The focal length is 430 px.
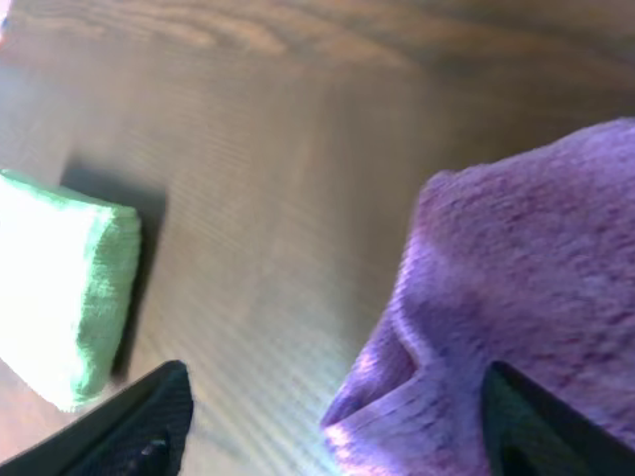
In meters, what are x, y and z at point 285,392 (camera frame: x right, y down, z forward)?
(-0.014, 0.067, 0.186)

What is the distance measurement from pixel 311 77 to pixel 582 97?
11.6 cm

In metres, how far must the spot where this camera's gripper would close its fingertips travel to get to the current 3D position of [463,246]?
0.045

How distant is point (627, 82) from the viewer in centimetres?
12.2

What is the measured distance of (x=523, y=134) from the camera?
13.9cm

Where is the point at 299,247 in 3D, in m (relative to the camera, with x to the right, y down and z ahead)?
(-0.008, 0.004, 0.192)

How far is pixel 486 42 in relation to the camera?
15.1cm

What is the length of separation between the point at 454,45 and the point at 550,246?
0.343 feet

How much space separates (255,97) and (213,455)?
0.591ft

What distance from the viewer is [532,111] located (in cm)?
13.8

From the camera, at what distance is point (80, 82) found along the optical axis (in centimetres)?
37.1

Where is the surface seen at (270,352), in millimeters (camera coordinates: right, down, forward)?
(-21, 52, 195)

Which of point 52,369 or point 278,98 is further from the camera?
point 52,369

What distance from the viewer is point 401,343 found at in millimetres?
105

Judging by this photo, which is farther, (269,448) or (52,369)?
(52,369)

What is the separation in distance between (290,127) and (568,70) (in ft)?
0.388

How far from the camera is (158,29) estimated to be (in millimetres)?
300

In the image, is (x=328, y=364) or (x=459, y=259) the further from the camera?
(x=328, y=364)

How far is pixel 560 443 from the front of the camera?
0.061 meters

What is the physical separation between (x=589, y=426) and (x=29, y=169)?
0.484 m

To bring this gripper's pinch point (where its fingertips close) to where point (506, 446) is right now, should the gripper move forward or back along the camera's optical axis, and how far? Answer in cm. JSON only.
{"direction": "back", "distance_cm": 1.9}

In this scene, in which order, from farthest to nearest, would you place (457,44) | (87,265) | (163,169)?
(163,169) → (87,265) → (457,44)

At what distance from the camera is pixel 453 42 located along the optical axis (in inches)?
6.26

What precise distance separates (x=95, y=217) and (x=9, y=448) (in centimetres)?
25.2

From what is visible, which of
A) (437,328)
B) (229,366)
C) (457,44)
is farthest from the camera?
(229,366)

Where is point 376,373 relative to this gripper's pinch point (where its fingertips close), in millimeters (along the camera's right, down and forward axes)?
(12, 0, 12)

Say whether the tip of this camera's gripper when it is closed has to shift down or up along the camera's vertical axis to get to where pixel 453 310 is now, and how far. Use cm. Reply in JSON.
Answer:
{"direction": "up", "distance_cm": 1.7}
